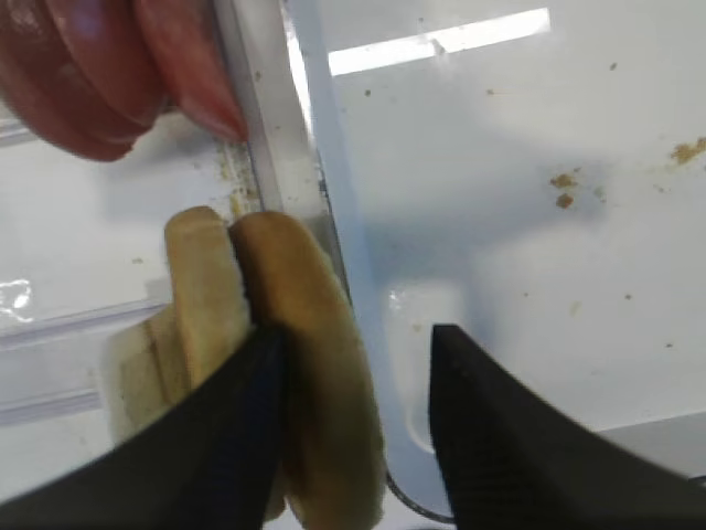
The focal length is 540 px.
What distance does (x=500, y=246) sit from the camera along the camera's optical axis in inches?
7.70

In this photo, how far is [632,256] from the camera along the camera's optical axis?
0.20m

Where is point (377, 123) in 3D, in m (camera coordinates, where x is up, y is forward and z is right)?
(0.041, 0.188, 0.008)

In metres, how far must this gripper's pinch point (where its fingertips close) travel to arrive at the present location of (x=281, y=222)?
0.04

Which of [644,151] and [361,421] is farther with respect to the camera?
[644,151]

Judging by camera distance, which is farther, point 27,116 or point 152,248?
point 152,248

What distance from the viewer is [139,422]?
133 mm

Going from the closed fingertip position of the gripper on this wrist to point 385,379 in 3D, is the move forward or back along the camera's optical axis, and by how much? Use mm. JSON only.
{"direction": "forward", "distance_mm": 82}

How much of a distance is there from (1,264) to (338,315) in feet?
0.48

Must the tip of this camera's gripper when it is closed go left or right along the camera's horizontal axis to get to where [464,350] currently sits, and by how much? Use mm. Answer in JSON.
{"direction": "right", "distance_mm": 20}

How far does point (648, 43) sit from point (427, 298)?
0.377 feet

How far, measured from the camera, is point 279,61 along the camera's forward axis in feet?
0.61

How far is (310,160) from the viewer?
19.3 cm

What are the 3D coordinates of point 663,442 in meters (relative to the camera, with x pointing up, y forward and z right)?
(-0.074, 0.200, 0.113)

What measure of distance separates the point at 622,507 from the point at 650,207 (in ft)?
0.54

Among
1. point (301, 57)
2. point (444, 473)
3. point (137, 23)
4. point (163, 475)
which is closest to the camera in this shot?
point (163, 475)

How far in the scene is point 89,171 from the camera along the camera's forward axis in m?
0.19

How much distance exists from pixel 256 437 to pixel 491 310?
126 millimetres

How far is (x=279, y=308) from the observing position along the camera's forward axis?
0.12 m

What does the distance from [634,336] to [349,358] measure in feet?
0.44

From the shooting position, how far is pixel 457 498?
9.9cm

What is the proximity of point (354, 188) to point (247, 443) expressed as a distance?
118 millimetres

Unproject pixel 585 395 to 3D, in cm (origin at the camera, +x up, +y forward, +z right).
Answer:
(-5.8, 20.4, 8.7)

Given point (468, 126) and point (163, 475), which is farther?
point (468, 126)

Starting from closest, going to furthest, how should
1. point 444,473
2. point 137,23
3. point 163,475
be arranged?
point 163,475
point 444,473
point 137,23

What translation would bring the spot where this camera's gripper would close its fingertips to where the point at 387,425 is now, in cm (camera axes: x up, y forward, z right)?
(-4.2, 8.4, 1.2)

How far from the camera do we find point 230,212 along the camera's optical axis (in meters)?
0.20
